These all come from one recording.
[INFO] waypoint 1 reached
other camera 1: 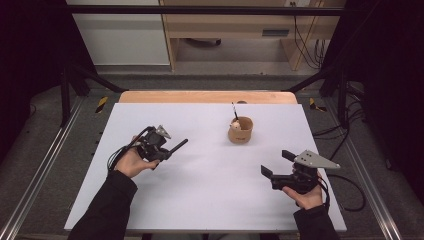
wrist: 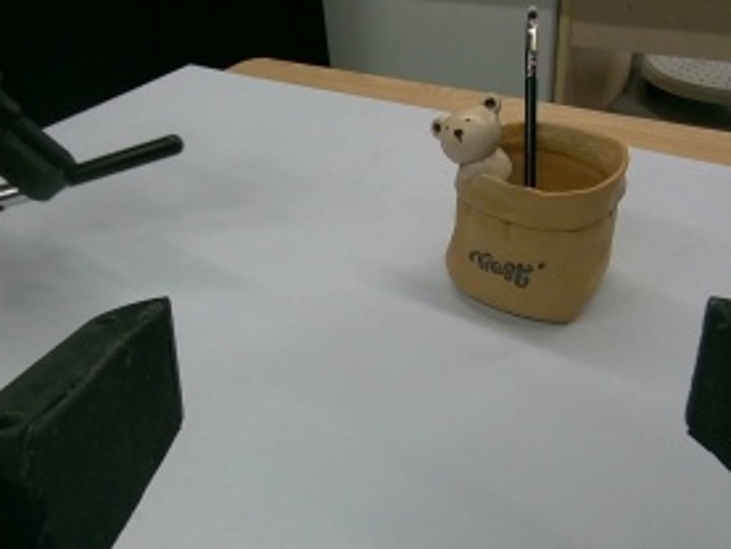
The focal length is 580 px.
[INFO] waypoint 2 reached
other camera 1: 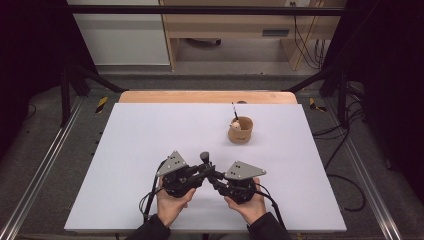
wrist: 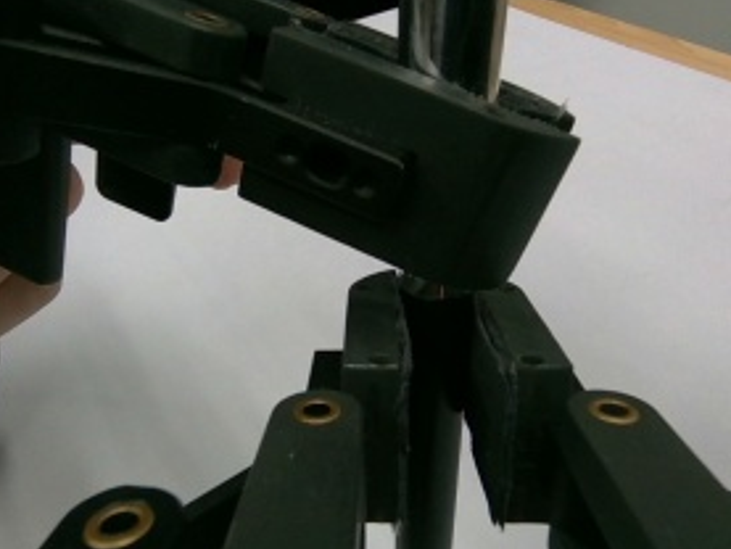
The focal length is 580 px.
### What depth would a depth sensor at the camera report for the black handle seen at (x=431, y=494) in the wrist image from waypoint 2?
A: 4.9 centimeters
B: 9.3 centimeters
B: 9.3 centimeters

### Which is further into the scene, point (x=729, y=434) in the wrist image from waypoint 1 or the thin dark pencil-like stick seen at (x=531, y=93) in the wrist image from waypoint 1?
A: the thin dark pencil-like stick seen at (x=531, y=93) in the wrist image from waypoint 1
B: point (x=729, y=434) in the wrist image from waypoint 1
A: the thin dark pencil-like stick seen at (x=531, y=93) in the wrist image from waypoint 1

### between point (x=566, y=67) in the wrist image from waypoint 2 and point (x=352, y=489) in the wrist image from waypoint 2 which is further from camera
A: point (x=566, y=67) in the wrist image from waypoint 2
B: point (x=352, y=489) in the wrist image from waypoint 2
A: point (x=566, y=67) in the wrist image from waypoint 2

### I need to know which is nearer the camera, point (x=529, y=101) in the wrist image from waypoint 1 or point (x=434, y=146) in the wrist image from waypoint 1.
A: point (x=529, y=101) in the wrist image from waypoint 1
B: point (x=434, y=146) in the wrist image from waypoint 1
A: point (x=529, y=101) in the wrist image from waypoint 1

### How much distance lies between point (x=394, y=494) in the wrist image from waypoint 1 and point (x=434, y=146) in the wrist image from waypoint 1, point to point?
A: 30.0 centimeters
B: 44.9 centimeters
A: 30.0 centimeters

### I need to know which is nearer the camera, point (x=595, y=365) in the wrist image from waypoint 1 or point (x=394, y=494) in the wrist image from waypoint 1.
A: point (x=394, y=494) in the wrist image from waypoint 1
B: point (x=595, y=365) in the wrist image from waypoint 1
A: point (x=394, y=494) in the wrist image from waypoint 1

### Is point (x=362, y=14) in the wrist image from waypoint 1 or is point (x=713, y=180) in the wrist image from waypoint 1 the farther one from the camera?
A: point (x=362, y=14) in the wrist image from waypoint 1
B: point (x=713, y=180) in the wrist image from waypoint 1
A: point (x=362, y=14) in the wrist image from waypoint 1

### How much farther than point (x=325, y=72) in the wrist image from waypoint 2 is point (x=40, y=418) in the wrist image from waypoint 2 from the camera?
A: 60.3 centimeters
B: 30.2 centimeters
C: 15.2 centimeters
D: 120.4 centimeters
C: 15.2 centimeters

